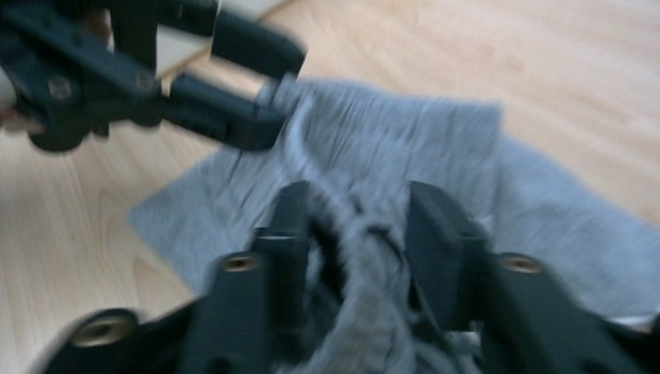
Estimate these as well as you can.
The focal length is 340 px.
| pixel (590, 282) camera range | 15.1cm. |
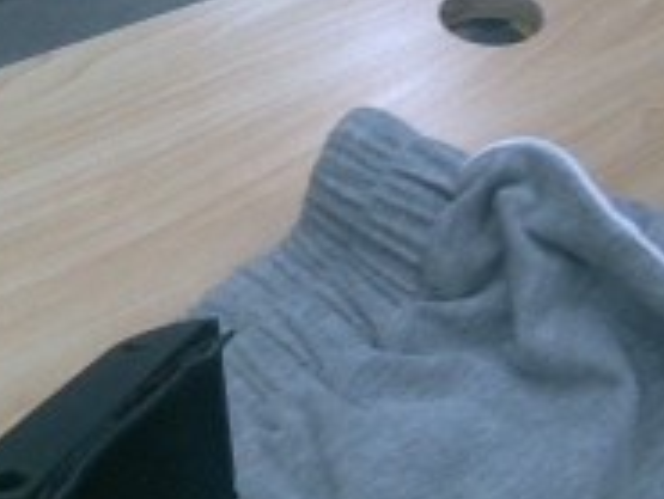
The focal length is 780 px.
| pixel (145, 55) camera range | 36.5cm. |
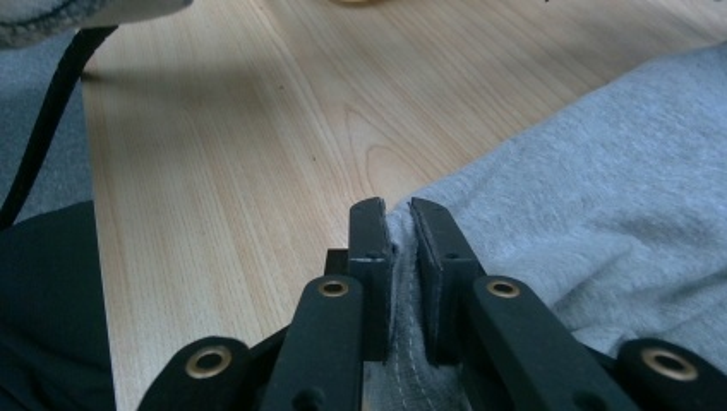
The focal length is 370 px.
| pixel (266, 310) camera range | 14.0cm. |
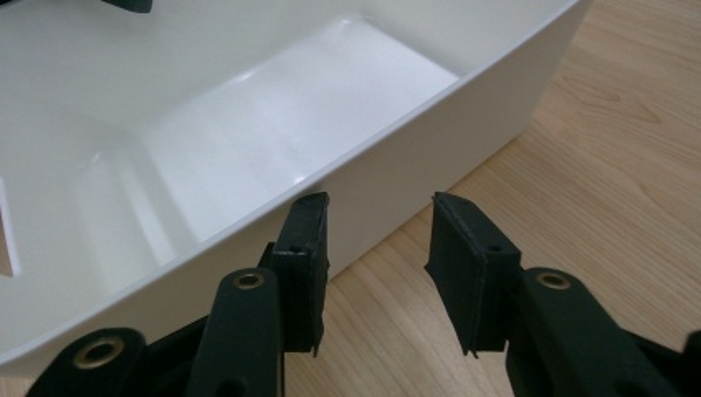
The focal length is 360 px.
| pixel (136, 114) camera range | 24.5cm. |
